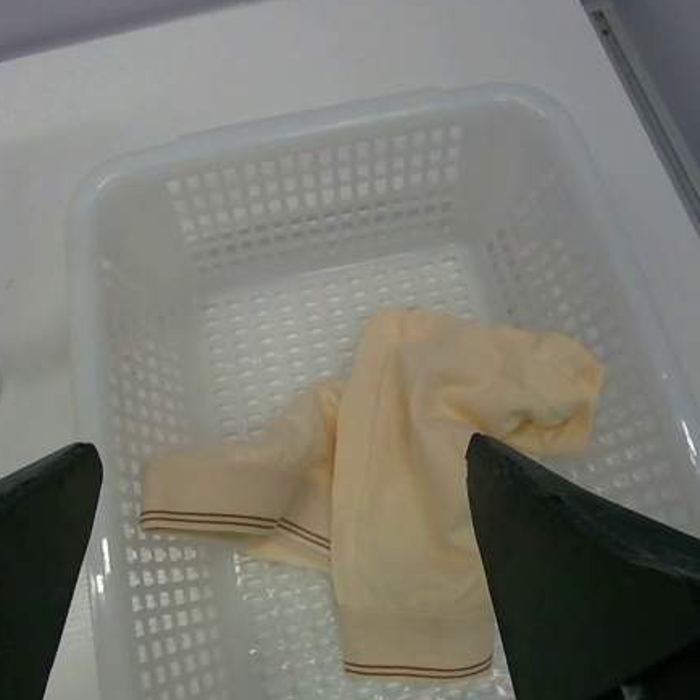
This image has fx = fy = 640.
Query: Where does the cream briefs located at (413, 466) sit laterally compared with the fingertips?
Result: right 2.5 inches
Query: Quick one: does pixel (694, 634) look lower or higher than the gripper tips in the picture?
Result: lower
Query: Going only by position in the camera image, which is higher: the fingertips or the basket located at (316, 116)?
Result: the basket located at (316, 116)
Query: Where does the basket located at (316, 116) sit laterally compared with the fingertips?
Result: right 0.5 inches
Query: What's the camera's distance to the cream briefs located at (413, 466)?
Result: ~13.1 inches
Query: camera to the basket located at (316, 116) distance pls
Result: ~12.9 inches
